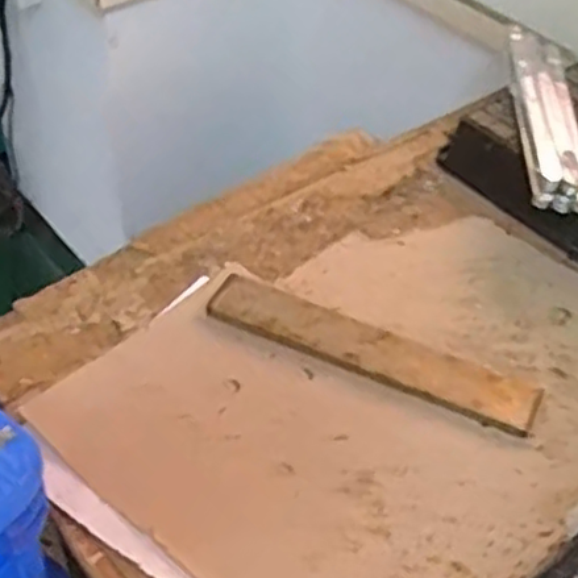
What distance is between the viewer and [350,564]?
24.58 inches

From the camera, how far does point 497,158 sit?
3.104 feet

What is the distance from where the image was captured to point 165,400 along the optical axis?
71.9 cm

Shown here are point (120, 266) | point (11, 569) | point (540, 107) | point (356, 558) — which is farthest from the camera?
point (540, 107)

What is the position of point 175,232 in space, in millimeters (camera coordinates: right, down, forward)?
(-115, -57, 861)

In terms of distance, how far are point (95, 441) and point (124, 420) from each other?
3.0cm

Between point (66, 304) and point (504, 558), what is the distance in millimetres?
436

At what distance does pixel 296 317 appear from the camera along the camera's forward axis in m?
0.788

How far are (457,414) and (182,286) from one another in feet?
0.934

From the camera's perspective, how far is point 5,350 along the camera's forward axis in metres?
0.740

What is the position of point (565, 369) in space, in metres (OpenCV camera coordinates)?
(0.246, 0.072, 0.767)

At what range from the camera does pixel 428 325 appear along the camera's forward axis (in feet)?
2.686

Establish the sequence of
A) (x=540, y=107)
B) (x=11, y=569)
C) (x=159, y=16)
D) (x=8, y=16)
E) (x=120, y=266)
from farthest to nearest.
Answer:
(x=8, y=16), (x=159, y=16), (x=540, y=107), (x=120, y=266), (x=11, y=569)

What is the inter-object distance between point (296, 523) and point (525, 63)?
1.989 feet

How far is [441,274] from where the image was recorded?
33.95 inches

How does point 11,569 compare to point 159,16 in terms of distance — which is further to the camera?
point 159,16

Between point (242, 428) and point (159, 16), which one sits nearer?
point (242, 428)

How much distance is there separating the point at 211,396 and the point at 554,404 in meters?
0.293

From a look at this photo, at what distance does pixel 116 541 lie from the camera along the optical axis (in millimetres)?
623

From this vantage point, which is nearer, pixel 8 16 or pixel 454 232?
pixel 454 232

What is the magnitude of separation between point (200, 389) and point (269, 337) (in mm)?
85

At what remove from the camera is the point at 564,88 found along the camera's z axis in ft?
3.189

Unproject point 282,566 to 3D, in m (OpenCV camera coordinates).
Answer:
(-0.005, 0.204, 0.618)
